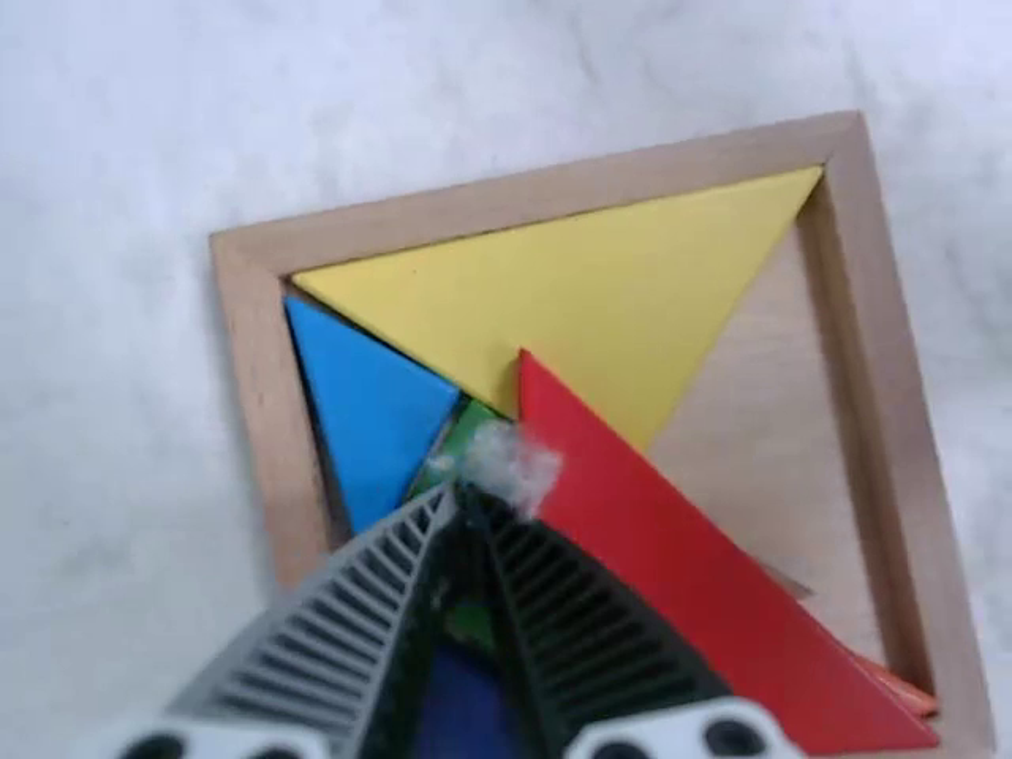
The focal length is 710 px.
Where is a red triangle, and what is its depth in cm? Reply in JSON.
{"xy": [609, 505], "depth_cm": 12.3}
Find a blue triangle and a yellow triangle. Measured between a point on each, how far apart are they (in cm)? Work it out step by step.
Blue triangle: pixel (385, 407), depth: about 12.6 cm
Yellow triangle: pixel (620, 296), depth: about 12.9 cm
Gap across the image: about 4.7 cm
Depth gap = 12.9 - 12.6 = 0.3 cm
Straight-line distance = sqrt(gap across the image^2 + depth gap^2) = sqrt(4.7^2 + 0.3^2) = 4.7 cm
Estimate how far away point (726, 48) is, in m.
0.138
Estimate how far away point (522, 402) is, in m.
0.124
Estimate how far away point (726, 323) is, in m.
0.134
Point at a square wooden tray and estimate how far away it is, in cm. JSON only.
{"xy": [799, 422], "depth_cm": 13.5}
